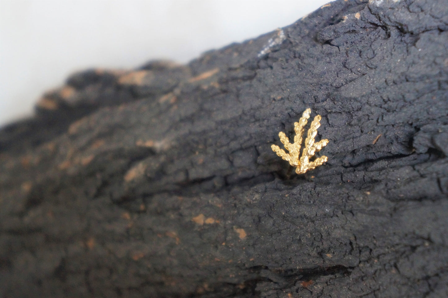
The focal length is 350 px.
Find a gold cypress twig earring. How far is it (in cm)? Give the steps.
Position in the image: (297, 145)
Endpoints: (295, 172), (310, 109)
Span in the image = sqrt((310 - 295)**2 + (172 - 109)**2) = 65 px
Actual span ~ 1.4 cm
Distance from the camera = focal length * actual span / span in the image = 350 * 1.4 / 65 = 7.5 cm
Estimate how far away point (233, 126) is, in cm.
9.4
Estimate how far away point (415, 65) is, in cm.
7.5
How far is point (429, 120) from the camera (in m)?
0.074
